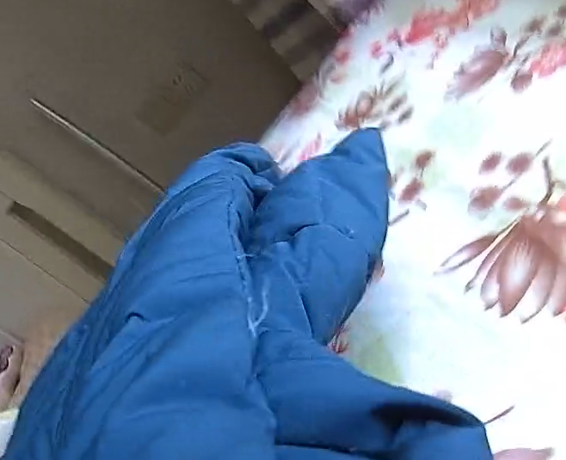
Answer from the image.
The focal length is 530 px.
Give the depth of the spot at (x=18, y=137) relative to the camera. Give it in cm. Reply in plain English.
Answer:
The distance from the camera to the spot at (x=18, y=137) is 116.5 centimetres.
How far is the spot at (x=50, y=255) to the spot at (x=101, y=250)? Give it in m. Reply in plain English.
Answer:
The actual distance between the spot at (x=50, y=255) and the spot at (x=101, y=250) is close to 0.138 metres.
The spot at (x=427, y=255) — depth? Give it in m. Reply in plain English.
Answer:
The spot at (x=427, y=255) sits 0.212 metres from the camera.
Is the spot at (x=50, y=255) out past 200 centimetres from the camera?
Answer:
nope
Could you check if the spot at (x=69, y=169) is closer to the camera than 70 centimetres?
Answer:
nope
